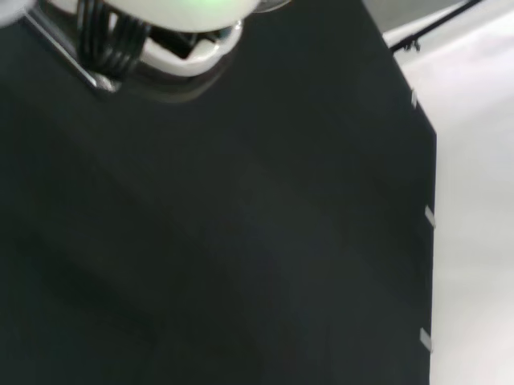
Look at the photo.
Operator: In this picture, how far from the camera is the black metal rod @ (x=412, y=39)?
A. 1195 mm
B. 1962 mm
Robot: A.
